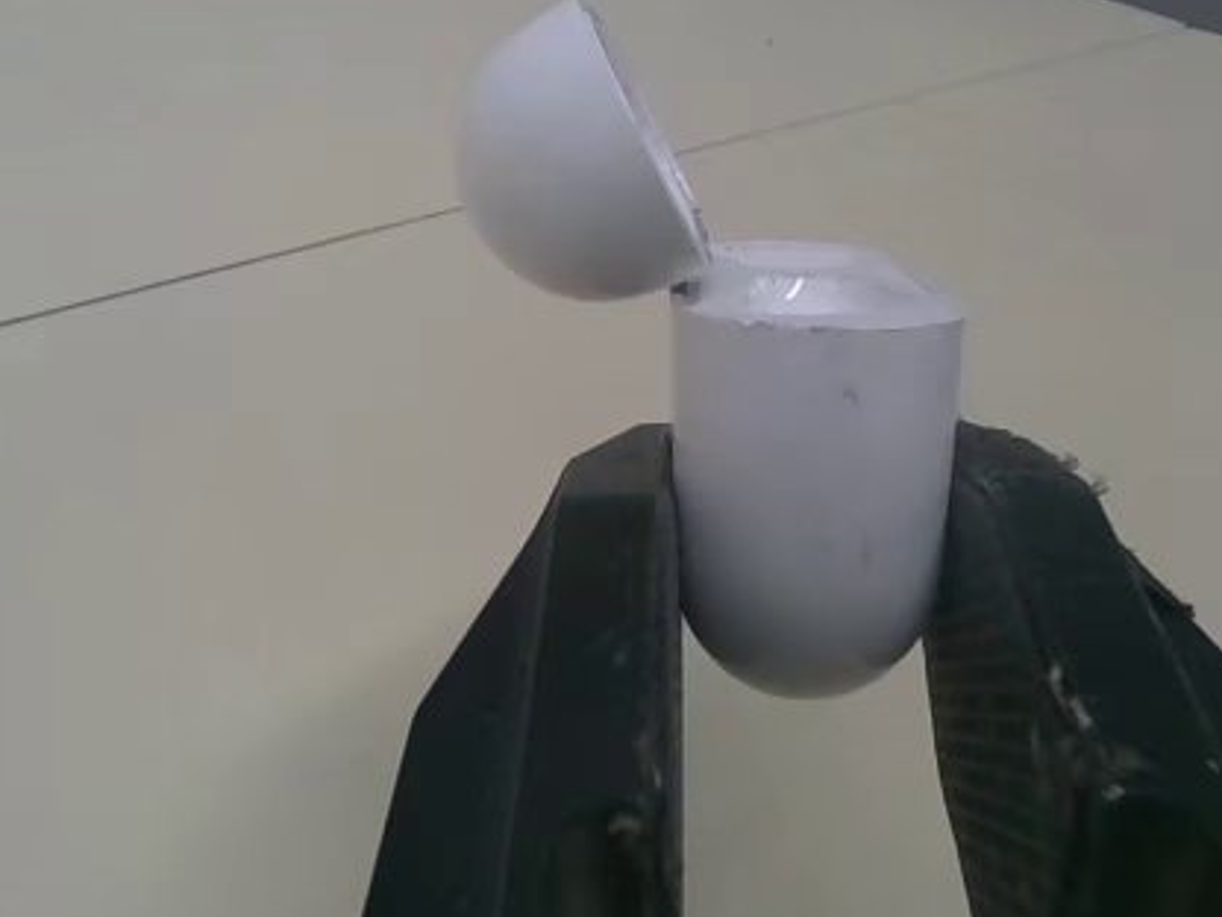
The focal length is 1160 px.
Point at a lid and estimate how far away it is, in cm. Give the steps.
Pixel: (574, 189)
Edges: (496, 52), (632, 296)
Apparent size = √((632 - 496)² + (296 - 52)²) = 279 px
Real size ≈ 1.9 cm
Distance = focal length × real size / apparent size = 1160 × 1.9 / 279 = 7.9 cm
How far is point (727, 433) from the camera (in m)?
0.076
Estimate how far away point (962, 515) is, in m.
0.079
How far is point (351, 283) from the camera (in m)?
0.275
